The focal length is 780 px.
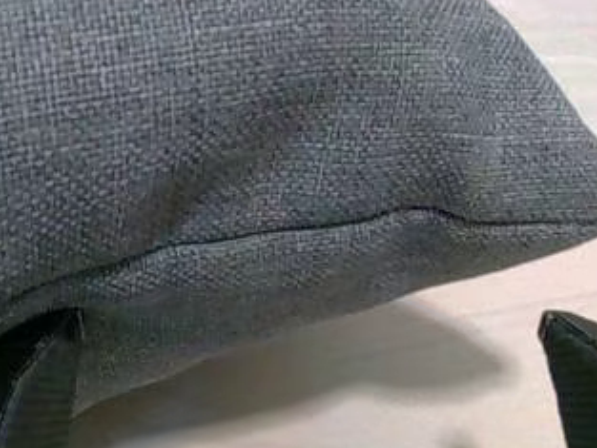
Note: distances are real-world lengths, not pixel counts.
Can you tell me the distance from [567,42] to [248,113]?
9.13 inches

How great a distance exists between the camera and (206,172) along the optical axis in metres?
0.096

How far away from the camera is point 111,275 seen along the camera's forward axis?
0.097 metres

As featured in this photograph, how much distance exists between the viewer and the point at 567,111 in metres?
0.131

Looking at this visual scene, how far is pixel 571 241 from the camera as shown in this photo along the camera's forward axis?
0.437 ft

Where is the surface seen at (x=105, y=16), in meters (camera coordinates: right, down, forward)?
(-0.022, -0.024, 0.088)

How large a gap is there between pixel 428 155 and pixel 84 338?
57mm

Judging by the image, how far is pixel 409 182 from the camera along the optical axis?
114mm

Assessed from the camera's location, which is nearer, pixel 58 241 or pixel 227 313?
pixel 58 241

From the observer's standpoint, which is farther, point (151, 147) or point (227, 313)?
point (227, 313)

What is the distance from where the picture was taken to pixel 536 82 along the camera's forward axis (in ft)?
0.416

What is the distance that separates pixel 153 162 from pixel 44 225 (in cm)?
1.4

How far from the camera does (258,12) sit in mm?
96

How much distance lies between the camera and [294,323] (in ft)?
0.423

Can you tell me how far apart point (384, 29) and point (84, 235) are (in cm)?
5.0

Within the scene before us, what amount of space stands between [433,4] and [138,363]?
7.2 centimetres

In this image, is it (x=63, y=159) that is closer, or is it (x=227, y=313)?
(x=63, y=159)

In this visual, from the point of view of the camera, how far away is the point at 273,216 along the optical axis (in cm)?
10.7

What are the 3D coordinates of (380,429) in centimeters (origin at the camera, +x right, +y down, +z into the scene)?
(1.7, 4.2, 16.0)

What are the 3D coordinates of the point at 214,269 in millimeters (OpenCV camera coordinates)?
(-12, 6, 105)
